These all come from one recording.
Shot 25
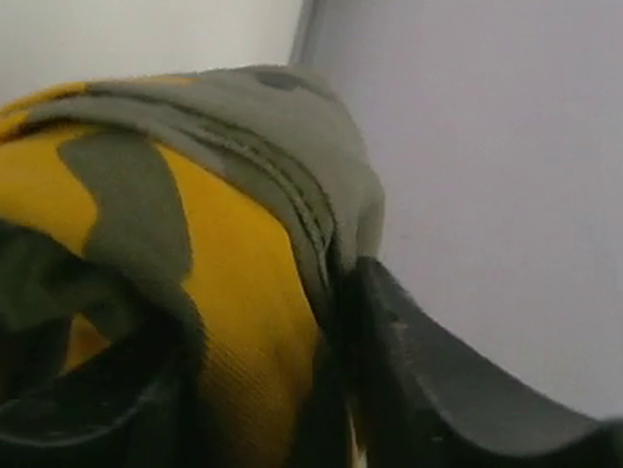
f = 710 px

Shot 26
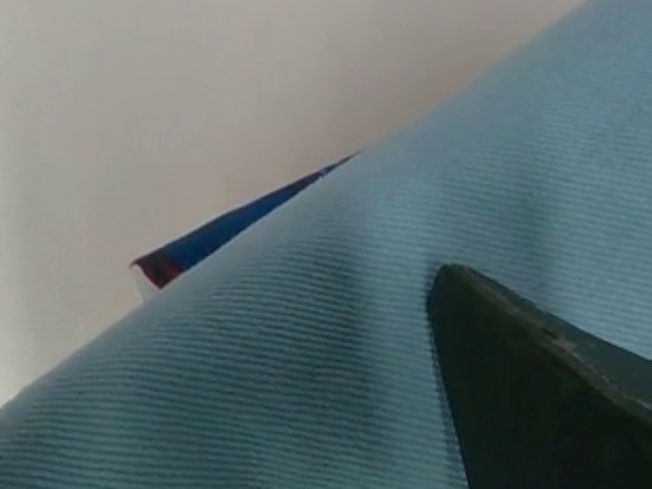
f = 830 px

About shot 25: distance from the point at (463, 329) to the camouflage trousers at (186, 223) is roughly 0.432 metres
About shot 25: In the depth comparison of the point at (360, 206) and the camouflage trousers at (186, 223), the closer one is the camouflage trousers at (186, 223).
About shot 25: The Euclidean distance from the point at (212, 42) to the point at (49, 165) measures 0.519 metres.
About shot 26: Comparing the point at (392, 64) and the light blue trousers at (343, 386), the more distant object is the point at (392, 64).
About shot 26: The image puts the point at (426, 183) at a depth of 0.168 metres.
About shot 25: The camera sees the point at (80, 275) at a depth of 0.122 metres.
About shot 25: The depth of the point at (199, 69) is 0.596 metres.
